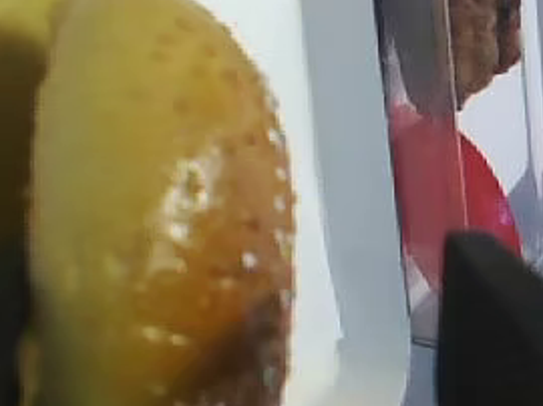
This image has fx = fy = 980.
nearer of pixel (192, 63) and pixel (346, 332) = Pixel (192, 63).
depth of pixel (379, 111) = 33.8 centimeters.
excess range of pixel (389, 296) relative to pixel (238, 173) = 24.9 centimeters.
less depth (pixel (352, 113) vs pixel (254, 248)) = Pixel (254, 248).
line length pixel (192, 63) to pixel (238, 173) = 1.3 centimeters.
